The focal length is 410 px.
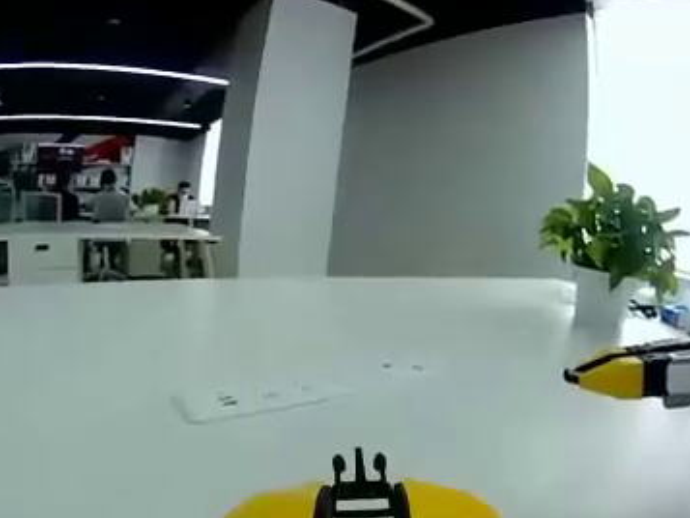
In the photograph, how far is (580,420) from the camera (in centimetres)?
35.3

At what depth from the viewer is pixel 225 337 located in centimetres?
52.2

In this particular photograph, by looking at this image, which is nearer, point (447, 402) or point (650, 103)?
point (447, 402)

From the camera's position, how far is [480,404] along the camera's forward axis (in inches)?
15.22

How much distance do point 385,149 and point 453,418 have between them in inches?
125.66

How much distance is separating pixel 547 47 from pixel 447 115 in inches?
36.46

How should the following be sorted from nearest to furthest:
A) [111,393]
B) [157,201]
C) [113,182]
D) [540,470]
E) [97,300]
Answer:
1. [540,470]
2. [111,393]
3. [97,300]
4. [113,182]
5. [157,201]

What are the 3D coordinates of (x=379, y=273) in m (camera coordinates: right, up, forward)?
(0.291, -0.121, 3.421)

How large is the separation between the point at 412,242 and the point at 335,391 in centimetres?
280.7

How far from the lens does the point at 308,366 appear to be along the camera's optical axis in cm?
45.2

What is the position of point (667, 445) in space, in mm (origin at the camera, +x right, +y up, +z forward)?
(328, -180, 285)

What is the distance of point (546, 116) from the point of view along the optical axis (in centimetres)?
225.4

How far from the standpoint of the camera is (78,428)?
25.2 centimetres

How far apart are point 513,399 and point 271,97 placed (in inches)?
96.61

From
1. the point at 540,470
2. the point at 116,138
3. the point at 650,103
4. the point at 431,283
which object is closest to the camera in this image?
the point at 540,470

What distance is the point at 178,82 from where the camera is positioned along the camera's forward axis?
4.723 metres

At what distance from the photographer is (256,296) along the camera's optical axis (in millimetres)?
776

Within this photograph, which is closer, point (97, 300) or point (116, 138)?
point (97, 300)

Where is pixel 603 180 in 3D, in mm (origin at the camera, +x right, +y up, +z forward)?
(621, 203, 836)

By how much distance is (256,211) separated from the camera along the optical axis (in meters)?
2.546

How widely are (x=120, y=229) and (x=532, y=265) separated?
257.2cm

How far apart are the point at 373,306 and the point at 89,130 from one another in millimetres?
5794

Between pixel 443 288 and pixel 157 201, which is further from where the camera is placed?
pixel 157 201
